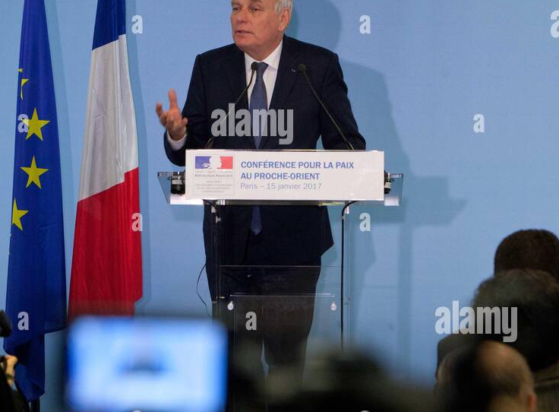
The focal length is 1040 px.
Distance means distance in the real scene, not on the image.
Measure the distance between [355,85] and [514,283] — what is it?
9.12ft

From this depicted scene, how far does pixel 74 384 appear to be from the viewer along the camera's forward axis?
472 cm

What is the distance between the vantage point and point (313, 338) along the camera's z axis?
12.9 feet

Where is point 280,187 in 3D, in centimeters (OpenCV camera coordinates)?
(0, -8, 422)

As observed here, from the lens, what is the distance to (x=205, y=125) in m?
5.32

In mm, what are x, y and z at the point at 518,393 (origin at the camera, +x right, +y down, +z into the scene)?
(633, 496, 2810)

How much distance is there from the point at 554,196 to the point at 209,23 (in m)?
2.19

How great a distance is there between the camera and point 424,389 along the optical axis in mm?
3851

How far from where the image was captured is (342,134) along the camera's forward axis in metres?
4.37

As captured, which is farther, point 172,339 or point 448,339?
point 172,339

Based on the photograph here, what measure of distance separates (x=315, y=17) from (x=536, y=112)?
1.37 meters

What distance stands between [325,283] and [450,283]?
2.08 meters

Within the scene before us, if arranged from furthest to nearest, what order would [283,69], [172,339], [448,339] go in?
[283,69]
[172,339]
[448,339]

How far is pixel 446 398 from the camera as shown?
9.49 ft

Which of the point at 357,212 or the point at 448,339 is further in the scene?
the point at 357,212

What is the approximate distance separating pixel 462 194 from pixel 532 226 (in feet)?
1.38

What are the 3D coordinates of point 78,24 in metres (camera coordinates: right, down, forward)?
(-1.15, -1.04, 5.90)

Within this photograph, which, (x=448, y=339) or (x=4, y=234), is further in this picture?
(x=4, y=234)

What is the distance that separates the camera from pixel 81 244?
17.6ft

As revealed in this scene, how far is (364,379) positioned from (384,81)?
2443 millimetres

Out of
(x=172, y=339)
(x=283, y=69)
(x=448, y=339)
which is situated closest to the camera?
(x=448, y=339)

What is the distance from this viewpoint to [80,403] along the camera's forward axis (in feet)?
15.0

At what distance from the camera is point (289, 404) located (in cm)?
385
